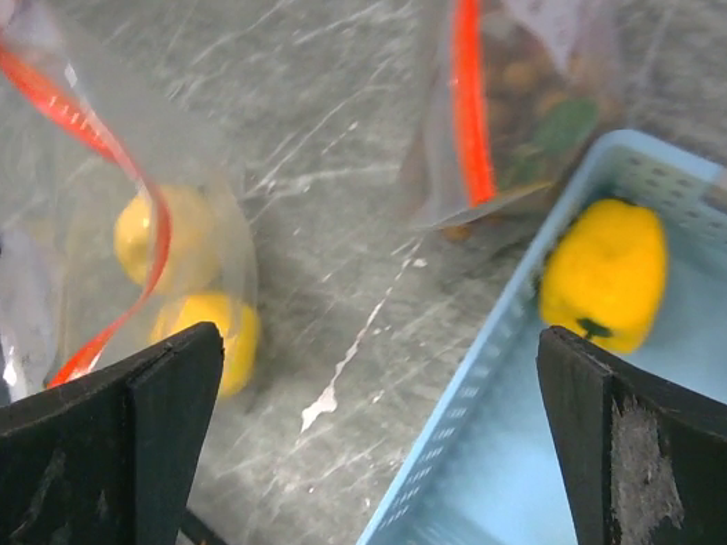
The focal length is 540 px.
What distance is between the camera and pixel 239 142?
47.4 centimetres

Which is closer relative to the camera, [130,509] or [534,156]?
[130,509]

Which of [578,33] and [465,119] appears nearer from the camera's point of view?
[465,119]

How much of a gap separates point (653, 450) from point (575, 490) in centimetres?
3.9

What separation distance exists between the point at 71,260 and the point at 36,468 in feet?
1.595

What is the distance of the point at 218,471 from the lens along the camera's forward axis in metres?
0.424

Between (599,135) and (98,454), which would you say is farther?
(599,135)

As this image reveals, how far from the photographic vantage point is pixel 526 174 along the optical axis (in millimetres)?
270

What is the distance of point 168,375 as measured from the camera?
4.64 inches

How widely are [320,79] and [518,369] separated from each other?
11.27 inches

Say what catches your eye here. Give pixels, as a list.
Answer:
- tray (722,393)

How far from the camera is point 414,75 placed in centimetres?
43.5

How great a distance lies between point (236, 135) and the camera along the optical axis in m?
0.476

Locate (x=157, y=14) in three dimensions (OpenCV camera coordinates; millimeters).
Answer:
(-198, -249, 531)

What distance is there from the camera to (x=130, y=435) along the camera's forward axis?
0.331 ft

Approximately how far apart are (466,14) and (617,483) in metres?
0.158

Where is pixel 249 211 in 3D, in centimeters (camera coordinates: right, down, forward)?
(-9.5, -5.1, 45.8)

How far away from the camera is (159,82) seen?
514 millimetres
